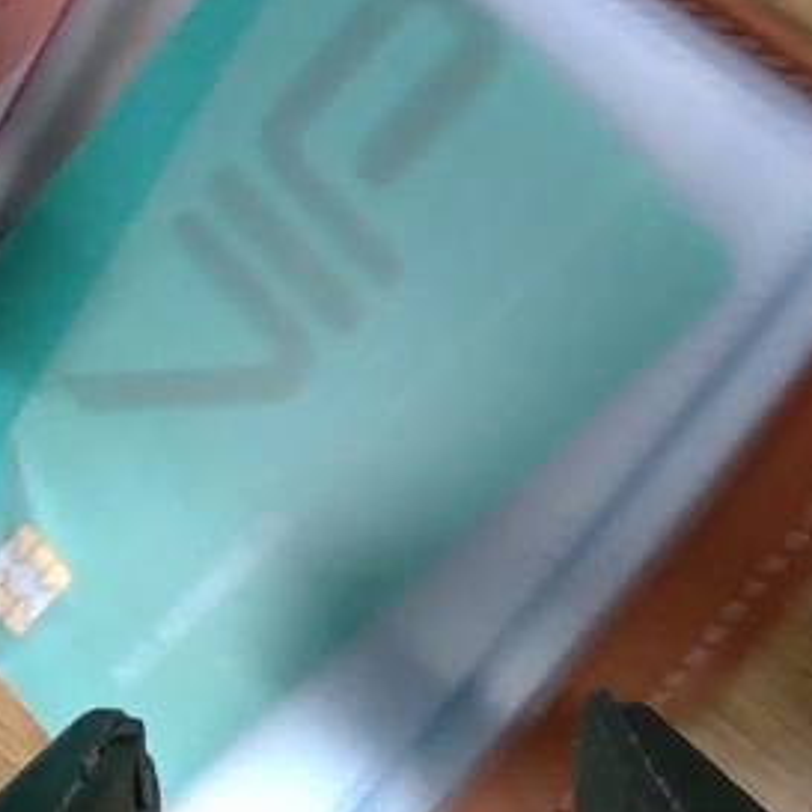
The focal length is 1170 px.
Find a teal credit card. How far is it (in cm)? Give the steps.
Position in the image: (352, 263)
Edge pixels: (64, 170), (457, 546)
Apparent size = √((457 − 64)² + (546 − 170)²) = 544 px
Actual size ≈ 5.5 cm
Distance = focal length × actual size ÷ apparent size = 1170 × 5.5 ÷ 544 = 11.8 cm
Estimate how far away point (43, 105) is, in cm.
12.2
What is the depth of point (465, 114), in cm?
10.5
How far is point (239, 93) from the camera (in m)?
0.111
